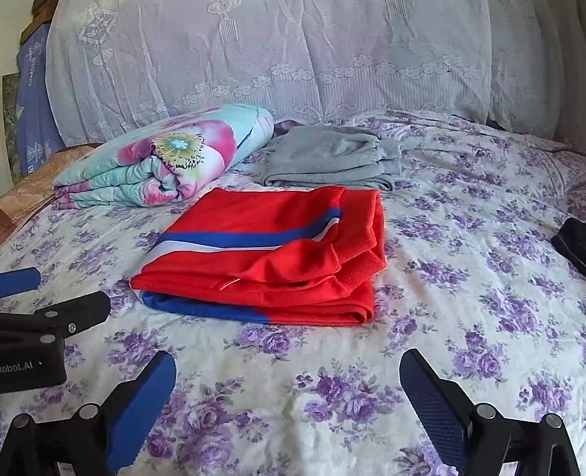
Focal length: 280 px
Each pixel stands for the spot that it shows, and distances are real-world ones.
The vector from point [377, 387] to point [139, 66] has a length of 99 cm.
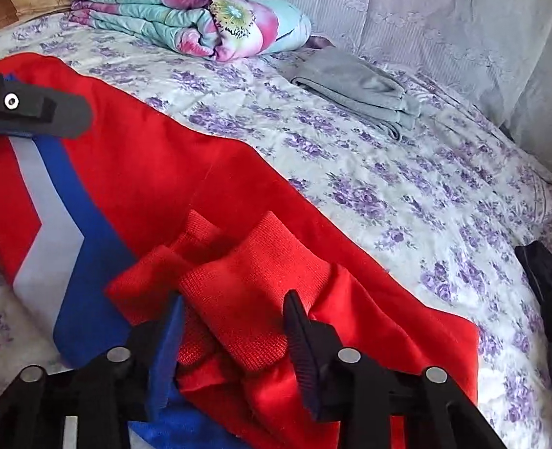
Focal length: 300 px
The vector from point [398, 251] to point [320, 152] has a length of 15 cm.
